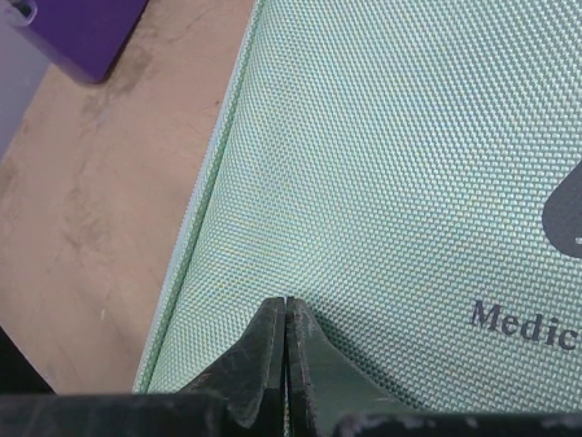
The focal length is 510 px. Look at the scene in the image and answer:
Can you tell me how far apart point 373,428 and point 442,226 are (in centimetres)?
9.8

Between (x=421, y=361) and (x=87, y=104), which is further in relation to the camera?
(x=87, y=104)

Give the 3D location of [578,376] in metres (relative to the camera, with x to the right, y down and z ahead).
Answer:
(0.058, 0.032, 0.100)

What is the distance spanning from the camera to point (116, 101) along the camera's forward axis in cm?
41.3

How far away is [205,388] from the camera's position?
80mm

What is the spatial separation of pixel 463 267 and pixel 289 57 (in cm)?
8.6

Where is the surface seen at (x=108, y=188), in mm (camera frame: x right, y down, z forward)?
(-136, -22, 380)

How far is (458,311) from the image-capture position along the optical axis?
0.384 feet

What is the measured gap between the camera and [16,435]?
0.103 feet

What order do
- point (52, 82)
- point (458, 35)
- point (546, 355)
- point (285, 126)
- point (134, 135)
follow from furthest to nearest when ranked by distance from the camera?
point (52, 82)
point (134, 135)
point (285, 126)
point (458, 35)
point (546, 355)

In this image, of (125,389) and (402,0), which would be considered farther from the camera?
(125,389)

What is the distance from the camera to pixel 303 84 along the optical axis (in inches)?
6.23

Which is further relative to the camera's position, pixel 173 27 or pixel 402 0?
pixel 173 27

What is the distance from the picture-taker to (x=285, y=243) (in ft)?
0.494

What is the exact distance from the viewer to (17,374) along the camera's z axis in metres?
0.188

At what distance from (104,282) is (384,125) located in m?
0.267

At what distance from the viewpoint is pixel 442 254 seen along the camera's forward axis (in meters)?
0.122

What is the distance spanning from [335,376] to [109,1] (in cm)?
40.9

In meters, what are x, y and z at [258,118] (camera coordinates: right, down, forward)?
(-0.010, -0.032, 0.167)

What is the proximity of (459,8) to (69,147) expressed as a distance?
0.384m

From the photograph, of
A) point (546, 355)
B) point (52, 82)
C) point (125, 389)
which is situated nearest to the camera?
point (546, 355)

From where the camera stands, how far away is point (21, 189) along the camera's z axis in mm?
471

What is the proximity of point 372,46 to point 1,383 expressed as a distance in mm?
172
